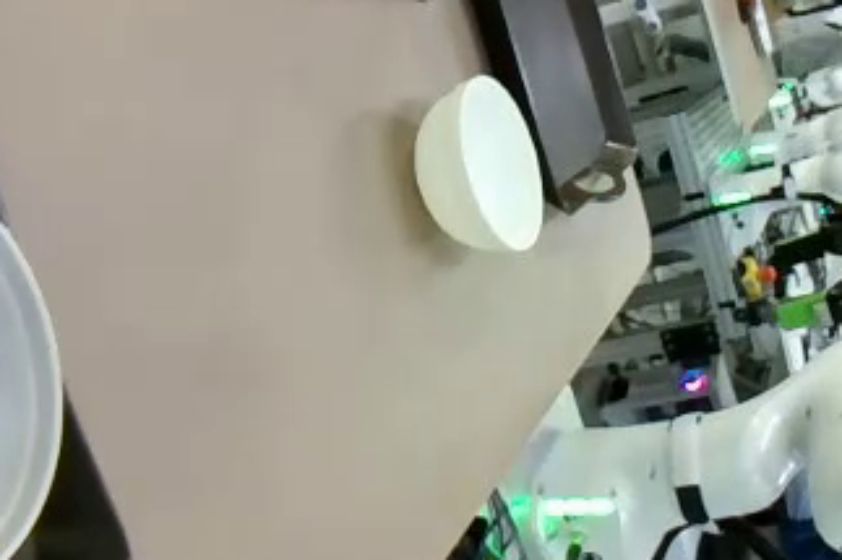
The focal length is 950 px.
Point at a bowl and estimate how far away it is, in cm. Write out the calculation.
Pixel: (473, 152)
Endpoints: (452, 93), (505, 251)
Size in pixels = √((505 - 452)² + (251 - 93)²) = 167 px
Real size ≈ 10.4 cm
Depth = focal length · real size / size in pixels = 950 · 10.4 / 167 = 59.2 cm
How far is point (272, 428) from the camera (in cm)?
43.8
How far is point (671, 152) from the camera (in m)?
2.641
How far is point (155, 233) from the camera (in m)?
0.388
